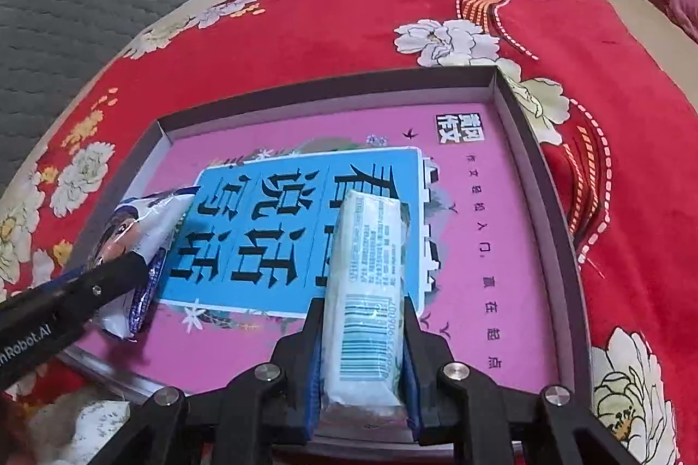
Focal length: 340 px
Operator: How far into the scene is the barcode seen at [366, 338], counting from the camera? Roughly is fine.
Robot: Roughly 4 inches.
